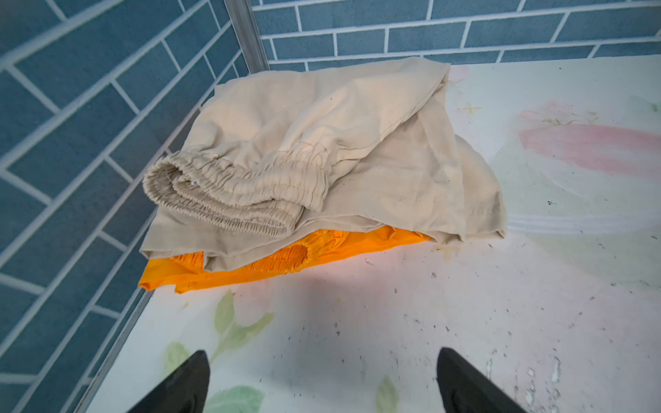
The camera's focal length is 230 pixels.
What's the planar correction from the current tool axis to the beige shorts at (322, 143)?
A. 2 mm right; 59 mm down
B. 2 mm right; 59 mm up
B

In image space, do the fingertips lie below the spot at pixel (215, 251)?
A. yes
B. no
A

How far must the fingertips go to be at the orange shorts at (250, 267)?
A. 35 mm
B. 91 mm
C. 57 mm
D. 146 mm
D

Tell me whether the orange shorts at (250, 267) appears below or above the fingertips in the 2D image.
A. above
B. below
A

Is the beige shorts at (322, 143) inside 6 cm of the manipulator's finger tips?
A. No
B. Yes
A

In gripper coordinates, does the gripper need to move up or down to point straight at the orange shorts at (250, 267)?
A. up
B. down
B

